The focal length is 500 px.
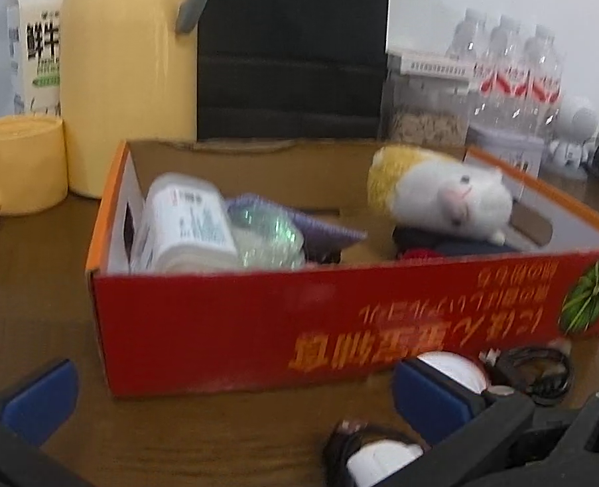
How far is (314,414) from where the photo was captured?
0.225 meters

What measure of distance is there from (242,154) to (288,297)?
0.743ft

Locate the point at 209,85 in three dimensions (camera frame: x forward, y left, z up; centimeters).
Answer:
(55.6, 10.2, 18.6)

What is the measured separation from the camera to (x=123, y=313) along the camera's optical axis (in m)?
0.194

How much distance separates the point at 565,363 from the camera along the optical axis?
0.813 ft

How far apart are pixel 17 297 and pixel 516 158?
59.8 cm

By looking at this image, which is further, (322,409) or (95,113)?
(95,113)

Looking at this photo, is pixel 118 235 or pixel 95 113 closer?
pixel 118 235

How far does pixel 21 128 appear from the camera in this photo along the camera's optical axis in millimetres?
434

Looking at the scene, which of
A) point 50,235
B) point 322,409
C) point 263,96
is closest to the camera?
point 322,409

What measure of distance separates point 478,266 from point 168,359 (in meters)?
0.153

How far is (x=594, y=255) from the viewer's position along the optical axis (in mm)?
258

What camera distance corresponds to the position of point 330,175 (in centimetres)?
43.9

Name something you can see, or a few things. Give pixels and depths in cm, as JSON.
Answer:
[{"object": "plush toy", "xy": [438, 195], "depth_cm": 31.0}, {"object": "white bottle", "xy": [184, 229], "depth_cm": 21.3}]

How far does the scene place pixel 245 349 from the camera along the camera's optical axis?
0.219 metres

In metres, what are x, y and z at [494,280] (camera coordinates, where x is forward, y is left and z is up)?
(0.241, -0.101, -0.019)

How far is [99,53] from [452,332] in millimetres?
363

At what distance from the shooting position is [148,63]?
0.406 metres
